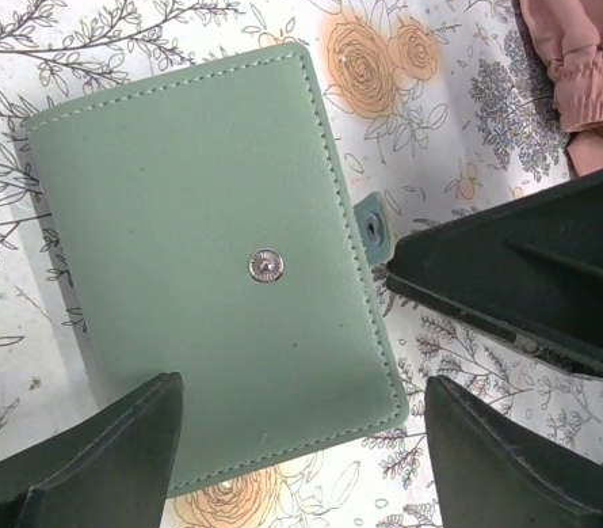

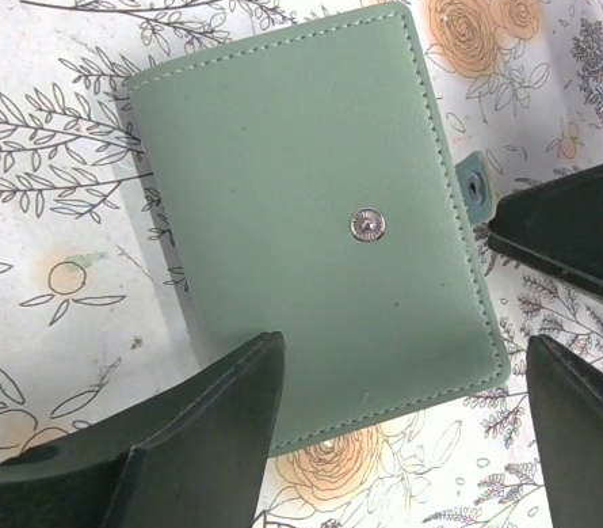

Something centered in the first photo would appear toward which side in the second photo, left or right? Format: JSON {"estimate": "right"}
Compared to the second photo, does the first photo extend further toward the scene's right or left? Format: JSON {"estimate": "right"}
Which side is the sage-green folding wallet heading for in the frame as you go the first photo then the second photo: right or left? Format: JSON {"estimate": "right"}
